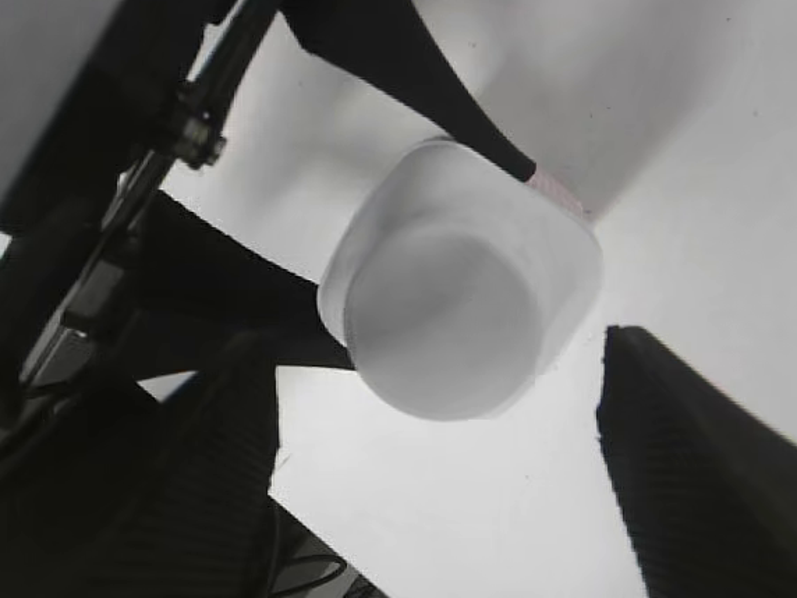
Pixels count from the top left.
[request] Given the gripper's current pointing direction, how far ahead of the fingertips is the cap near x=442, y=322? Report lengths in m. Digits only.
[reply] 0.016
